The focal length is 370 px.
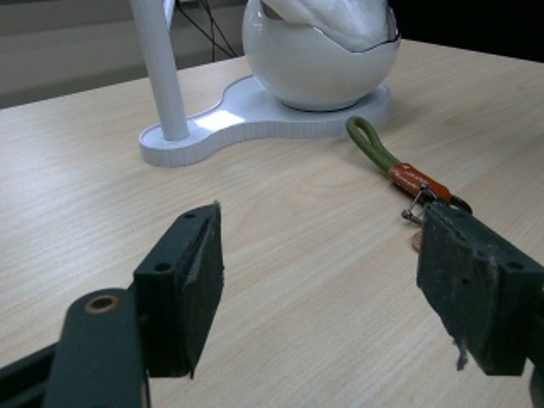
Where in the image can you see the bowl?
(318, 70)

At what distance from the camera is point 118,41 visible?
47.04 inches

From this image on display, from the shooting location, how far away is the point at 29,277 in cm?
19.0

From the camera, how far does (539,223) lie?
20.3 centimetres

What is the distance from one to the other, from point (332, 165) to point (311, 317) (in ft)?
0.443

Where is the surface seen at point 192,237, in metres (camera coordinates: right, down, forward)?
(-0.017, 0.007, 0.083)

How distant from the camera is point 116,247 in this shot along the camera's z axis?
20.6 cm

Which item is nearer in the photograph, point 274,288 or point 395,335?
point 395,335

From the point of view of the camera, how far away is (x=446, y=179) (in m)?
0.247

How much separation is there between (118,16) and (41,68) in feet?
0.905

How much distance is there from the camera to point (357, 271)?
0.596 feet

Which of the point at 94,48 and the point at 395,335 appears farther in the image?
the point at 94,48

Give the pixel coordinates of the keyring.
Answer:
(403, 170)

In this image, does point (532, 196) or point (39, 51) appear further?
point (39, 51)

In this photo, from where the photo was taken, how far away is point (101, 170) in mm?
277

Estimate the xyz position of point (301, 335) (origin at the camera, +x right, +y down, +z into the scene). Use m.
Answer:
(0.013, 0.055, 0.153)

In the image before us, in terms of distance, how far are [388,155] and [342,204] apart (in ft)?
0.189

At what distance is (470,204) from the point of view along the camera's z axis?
22.2 cm

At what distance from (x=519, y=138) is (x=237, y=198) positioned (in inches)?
9.42
